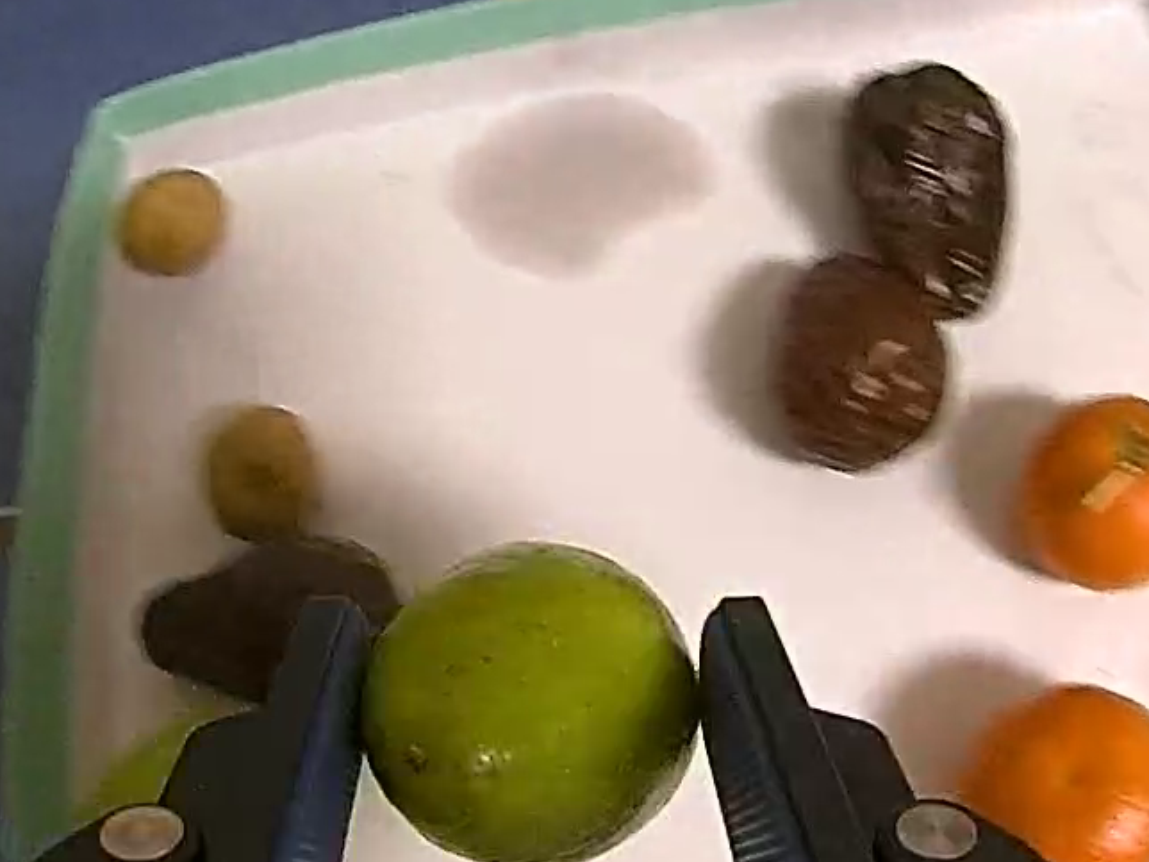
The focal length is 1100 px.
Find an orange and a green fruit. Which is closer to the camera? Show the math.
Orange: pixel (1078, 768), depth ≈ 14.2 cm
Green fruit: pixel (532, 695), depth ≈ 10.3 cm
Compare the depths: 10.3 < 14.2
Answer: green fruit
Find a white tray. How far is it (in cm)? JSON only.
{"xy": [523, 236], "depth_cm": 24.4}
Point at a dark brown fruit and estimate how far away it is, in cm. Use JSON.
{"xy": [930, 163], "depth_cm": 20.4}
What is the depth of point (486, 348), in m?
0.232
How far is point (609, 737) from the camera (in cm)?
10.4
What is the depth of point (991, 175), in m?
0.204
